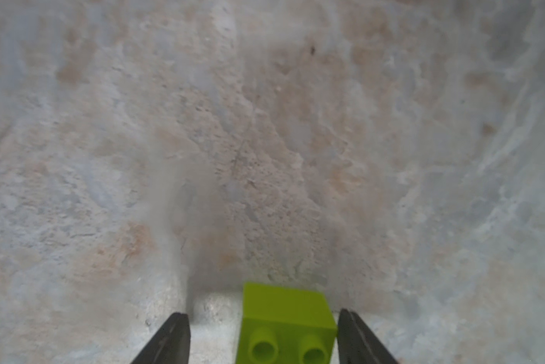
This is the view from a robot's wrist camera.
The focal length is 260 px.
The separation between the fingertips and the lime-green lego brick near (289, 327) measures 1.5cm.
